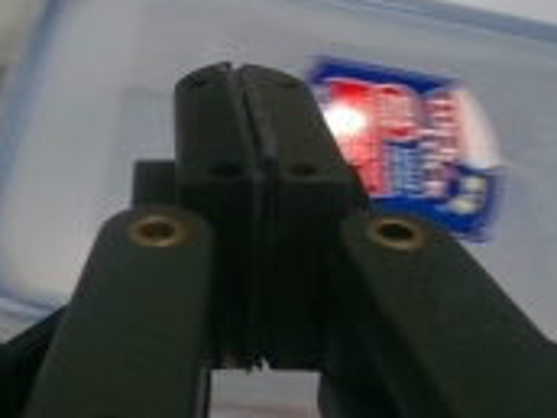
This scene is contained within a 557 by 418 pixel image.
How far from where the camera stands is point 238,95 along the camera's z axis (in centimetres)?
11.6

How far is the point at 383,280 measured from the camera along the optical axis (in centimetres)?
7.4

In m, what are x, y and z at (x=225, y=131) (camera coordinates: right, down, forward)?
(-0.008, -0.011, 0.098)

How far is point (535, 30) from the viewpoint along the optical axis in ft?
0.739

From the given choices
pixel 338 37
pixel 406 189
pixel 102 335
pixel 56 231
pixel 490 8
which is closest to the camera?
pixel 102 335

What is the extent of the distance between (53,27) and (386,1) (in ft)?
0.329

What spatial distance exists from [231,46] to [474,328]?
14.3 cm

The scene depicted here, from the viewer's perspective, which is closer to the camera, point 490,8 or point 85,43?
point 85,43

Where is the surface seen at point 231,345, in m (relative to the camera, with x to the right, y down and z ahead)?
(-0.006, 0.017, 0.089)

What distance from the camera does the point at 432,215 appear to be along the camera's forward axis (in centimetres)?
17.8

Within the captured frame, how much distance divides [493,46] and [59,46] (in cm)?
12.8

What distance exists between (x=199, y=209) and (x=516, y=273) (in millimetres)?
116

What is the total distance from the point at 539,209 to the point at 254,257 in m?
0.125

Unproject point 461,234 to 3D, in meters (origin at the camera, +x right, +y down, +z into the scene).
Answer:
(0.043, 0.006, 0.178)

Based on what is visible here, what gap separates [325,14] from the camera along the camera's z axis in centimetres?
20.9

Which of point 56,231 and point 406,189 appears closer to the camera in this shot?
point 56,231

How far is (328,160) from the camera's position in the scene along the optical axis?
0.304 feet

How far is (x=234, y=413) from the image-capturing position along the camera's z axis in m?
0.212

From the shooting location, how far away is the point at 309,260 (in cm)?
8.9

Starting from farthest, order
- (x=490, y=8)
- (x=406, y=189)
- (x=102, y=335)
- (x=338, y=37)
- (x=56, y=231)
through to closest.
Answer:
(x=490, y=8), (x=338, y=37), (x=406, y=189), (x=56, y=231), (x=102, y=335)

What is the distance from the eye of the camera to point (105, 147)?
0.561 ft

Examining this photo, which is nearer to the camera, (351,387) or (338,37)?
(351,387)

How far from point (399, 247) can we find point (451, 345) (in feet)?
0.054
